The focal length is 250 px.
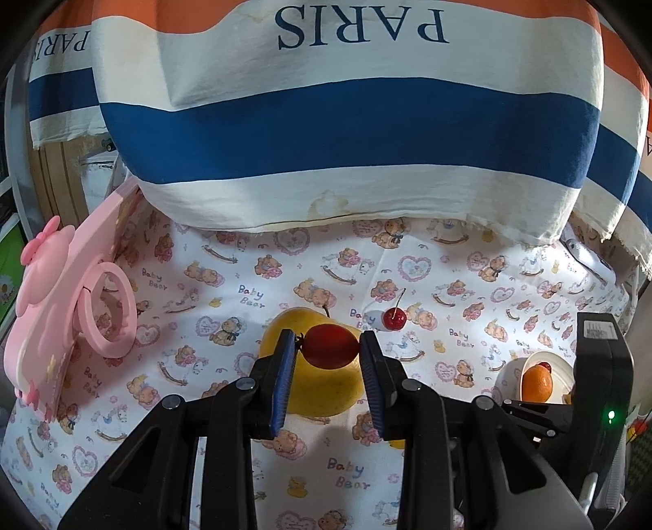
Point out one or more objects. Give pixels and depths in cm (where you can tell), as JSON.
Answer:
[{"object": "red plum", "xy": [331, 345], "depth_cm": 11.4}, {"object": "yellow pear", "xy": [312, 371]}]

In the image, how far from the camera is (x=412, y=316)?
28.8 cm

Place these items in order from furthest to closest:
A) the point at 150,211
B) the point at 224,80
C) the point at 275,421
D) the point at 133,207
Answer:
the point at 150,211, the point at 133,207, the point at 224,80, the point at 275,421

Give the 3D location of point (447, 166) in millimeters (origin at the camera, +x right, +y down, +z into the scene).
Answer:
(88, -75, 153)

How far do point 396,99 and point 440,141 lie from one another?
42 mm

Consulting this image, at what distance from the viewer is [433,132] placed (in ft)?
0.46

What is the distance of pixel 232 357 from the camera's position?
21.5 cm

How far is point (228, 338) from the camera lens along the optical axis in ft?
0.76

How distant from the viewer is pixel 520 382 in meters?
0.20

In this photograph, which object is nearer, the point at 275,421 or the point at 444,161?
the point at 275,421

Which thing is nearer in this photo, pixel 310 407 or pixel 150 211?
pixel 310 407

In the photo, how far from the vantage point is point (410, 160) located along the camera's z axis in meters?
0.15

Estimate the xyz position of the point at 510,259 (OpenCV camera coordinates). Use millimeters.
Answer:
(211, -14, 227)

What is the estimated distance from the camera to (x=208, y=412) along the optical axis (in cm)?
6.7

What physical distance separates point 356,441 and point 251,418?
0.15 meters

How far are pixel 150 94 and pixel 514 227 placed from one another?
27.7 centimetres

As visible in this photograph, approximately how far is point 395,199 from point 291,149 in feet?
0.27

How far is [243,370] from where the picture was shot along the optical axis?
207 millimetres
